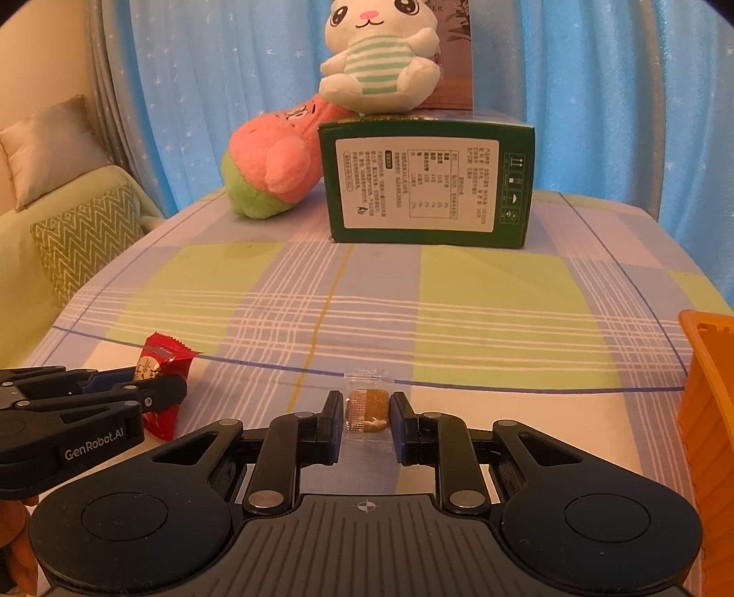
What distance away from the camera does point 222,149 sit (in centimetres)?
88.2

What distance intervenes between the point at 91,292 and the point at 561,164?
31.41 inches

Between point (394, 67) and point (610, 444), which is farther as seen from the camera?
point (394, 67)

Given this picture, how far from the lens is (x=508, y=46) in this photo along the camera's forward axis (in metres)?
0.373

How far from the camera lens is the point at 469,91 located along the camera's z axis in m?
0.346

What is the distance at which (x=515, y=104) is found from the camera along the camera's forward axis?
1.427 ft

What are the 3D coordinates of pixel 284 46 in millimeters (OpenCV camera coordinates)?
(-174, -583, 556)

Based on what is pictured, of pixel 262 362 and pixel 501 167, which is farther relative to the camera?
pixel 501 167

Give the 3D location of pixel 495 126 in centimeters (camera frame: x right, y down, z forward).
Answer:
(11.5, -16.9, 25.7)

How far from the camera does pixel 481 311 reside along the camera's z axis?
255 millimetres

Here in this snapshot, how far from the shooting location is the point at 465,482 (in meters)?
0.062

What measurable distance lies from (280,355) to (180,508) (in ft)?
0.622

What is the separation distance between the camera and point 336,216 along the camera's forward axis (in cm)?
34.1

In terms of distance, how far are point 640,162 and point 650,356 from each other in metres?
0.429

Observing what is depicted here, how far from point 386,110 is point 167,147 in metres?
1.057

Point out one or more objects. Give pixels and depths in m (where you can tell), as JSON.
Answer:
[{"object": "clear-wrapped brown snack", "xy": [367, 409]}, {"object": "green carton", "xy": [426, 183], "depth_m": 0.302}, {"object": "orange basket", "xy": [707, 367]}]

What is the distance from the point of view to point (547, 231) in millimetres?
355

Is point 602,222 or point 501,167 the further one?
point 602,222
